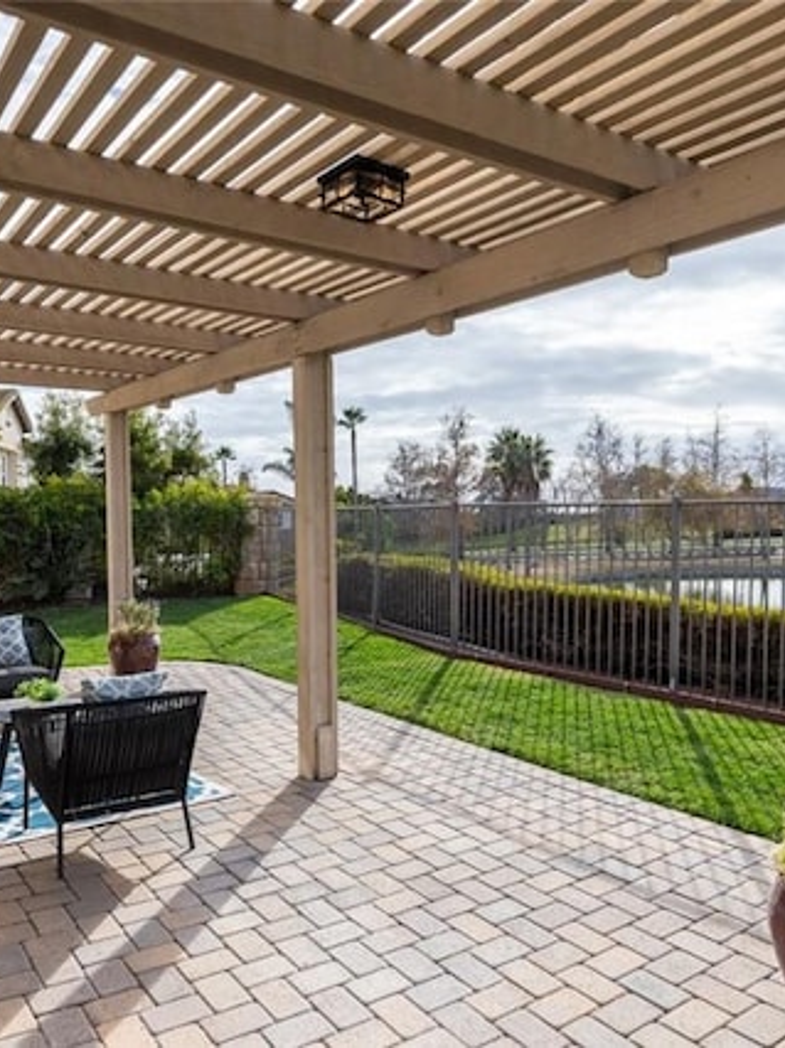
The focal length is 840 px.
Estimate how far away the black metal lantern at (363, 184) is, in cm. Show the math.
Opposite edges: (316, 183), (408, 183)
Actual span ≈ 38.7 cm
Span in pixels = 408 - 316 = 92 px
Distance = focal length * actual span / span in pixels = 840 * 38.7 / 92 = 353.3 cm
